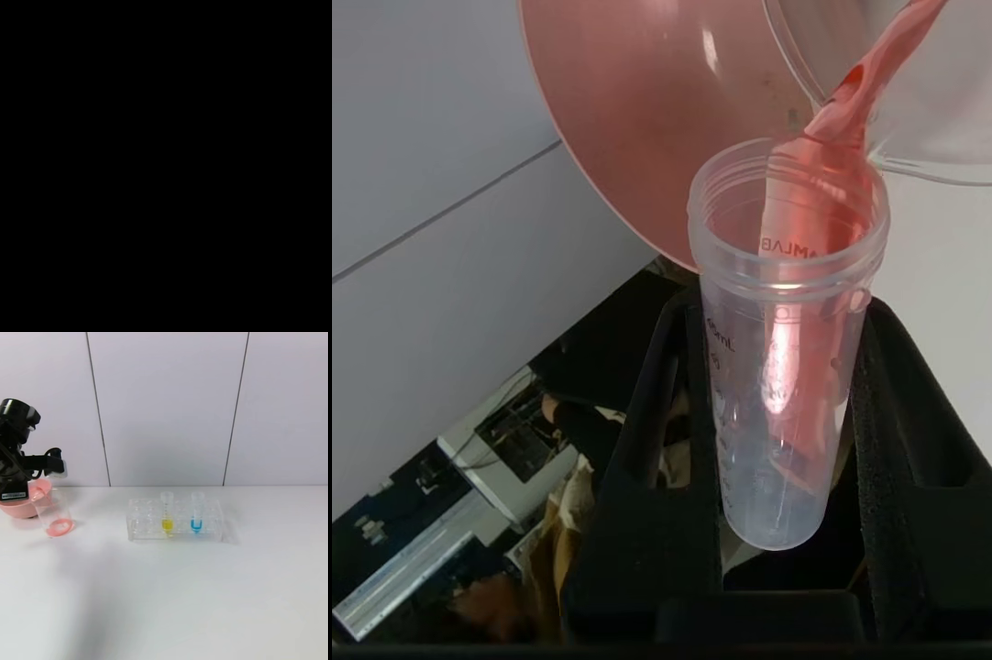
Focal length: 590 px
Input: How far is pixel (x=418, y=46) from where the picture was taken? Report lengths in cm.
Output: Around 29.6 cm
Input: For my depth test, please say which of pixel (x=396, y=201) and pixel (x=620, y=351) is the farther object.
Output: Pixel (x=620, y=351)
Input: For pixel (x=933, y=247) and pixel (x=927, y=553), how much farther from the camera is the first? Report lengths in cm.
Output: Around 19.8 cm
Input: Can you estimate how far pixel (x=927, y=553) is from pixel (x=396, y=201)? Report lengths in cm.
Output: Around 36.2 cm
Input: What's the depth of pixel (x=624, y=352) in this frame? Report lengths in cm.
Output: Around 120.6 cm
